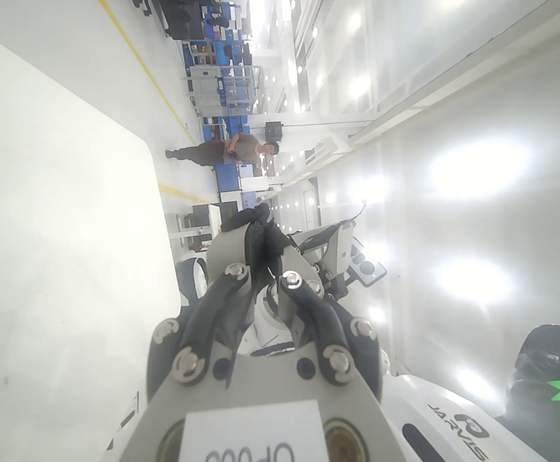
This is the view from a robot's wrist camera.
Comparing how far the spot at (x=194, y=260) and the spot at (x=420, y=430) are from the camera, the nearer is the spot at (x=420, y=430).
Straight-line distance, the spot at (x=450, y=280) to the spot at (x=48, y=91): 7.8 m.
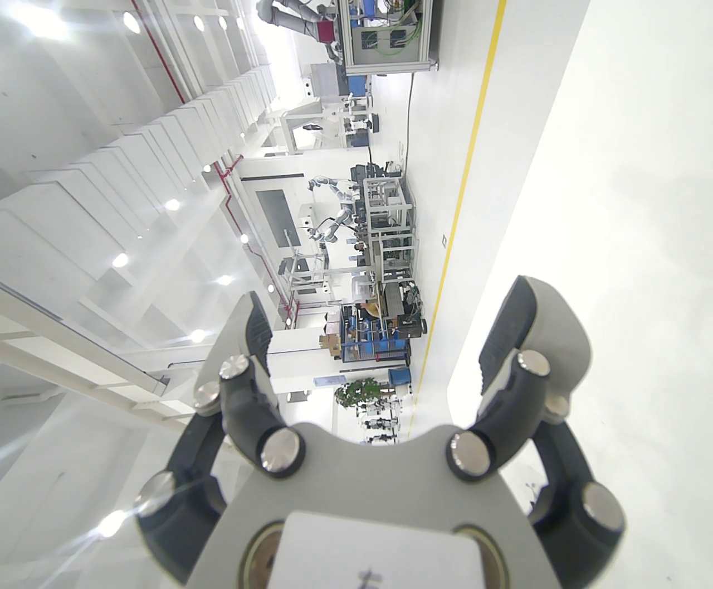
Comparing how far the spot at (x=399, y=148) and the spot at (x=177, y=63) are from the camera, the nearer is the spot at (x=399, y=148).
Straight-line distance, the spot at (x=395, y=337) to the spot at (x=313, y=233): 3.1 m.
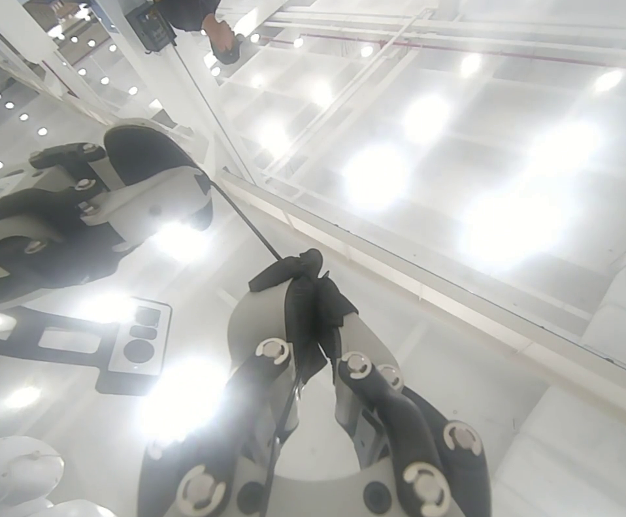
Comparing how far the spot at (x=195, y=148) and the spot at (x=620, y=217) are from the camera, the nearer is the spot at (x=620, y=217).
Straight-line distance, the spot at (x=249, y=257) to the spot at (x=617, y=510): 9.1 m.
